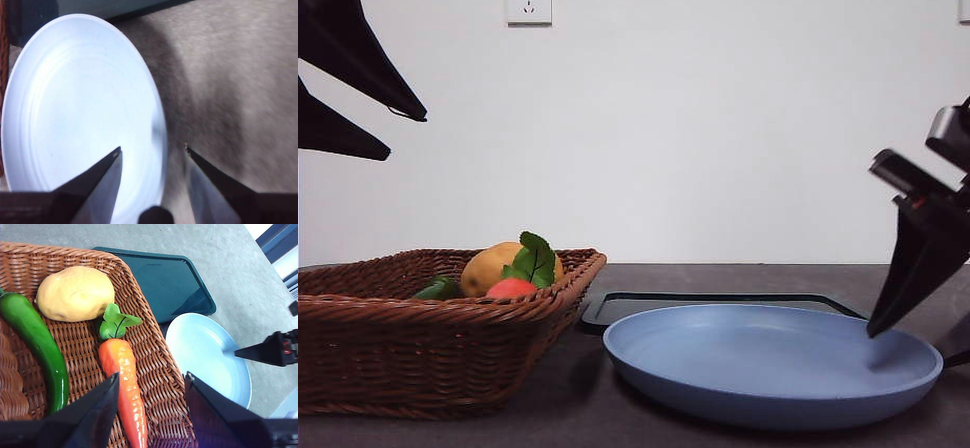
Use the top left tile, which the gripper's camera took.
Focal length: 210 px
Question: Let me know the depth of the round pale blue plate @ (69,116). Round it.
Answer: It's about 8 inches away.

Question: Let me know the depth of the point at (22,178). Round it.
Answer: It's about 8 inches away.

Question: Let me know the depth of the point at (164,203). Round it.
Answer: It's about 6 inches away.

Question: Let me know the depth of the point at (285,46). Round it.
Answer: It's about 5 inches away.

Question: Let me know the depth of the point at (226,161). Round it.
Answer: It's about 5 inches away.

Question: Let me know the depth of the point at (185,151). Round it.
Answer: It's about 5 inches away.

